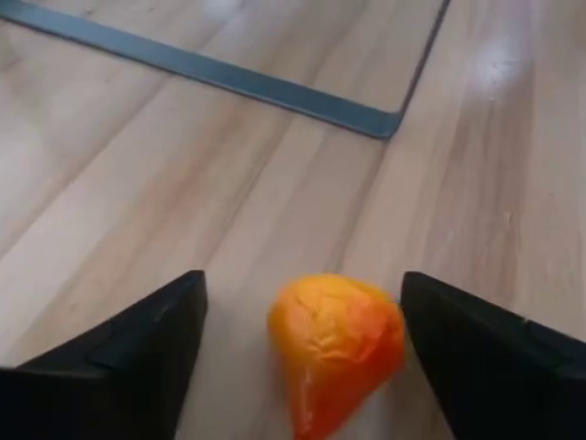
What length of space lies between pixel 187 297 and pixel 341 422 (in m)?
0.043

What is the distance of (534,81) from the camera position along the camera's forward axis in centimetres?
16.1

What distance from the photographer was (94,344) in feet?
0.207

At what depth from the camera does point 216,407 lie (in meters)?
0.087

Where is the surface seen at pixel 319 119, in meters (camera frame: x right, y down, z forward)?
(0.009, -0.035, 0.138)

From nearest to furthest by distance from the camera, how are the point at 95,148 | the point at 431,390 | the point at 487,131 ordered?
the point at 431,390 → the point at 95,148 → the point at 487,131

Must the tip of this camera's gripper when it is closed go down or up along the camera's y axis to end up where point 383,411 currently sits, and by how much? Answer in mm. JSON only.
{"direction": "down", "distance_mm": 23}

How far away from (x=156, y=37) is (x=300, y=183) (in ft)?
0.303

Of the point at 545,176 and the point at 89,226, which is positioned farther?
the point at 545,176

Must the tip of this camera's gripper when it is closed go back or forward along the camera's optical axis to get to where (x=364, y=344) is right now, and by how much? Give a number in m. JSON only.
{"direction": "back", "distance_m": 0.022}

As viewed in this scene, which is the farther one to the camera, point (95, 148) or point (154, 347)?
point (95, 148)

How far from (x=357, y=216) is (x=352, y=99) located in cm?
5.1

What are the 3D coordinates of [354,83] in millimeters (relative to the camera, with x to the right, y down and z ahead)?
(23, -51, 150)

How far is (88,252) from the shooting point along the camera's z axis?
10.1 centimetres

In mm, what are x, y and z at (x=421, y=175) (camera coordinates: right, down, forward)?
(40, -14, 127)

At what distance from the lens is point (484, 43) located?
17.3cm

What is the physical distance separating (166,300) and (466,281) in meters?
0.077

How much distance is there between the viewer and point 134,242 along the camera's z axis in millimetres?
104

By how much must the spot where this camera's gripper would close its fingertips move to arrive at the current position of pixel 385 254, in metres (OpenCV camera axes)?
(0.022, -0.010, 0.001)

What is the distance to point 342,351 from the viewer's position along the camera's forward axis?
0.086 metres

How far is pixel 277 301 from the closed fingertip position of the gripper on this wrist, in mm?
15

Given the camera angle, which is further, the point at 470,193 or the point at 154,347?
the point at 470,193

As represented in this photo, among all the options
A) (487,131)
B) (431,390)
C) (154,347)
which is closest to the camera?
(154,347)

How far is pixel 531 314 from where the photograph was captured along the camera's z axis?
10.4 centimetres

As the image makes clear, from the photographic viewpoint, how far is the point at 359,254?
112 millimetres

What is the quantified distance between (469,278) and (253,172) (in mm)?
68

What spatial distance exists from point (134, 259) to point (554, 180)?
13.1cm
